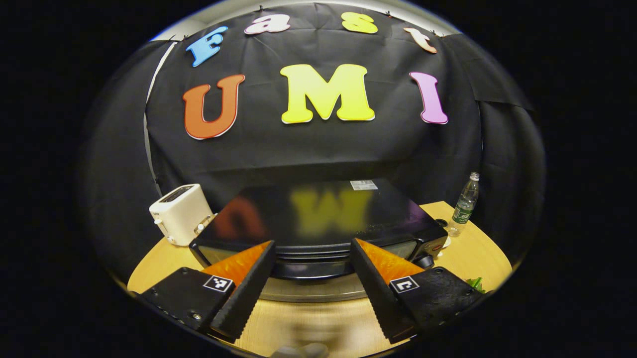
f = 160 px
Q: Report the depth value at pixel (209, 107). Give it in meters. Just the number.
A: 0.441
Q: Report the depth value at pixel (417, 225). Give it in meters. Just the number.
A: 0.157
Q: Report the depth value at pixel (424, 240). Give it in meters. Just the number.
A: 0.133
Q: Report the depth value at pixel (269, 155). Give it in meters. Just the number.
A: 0.499
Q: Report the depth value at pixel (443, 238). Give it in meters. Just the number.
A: 0.133
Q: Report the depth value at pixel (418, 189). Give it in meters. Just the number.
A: 0.554
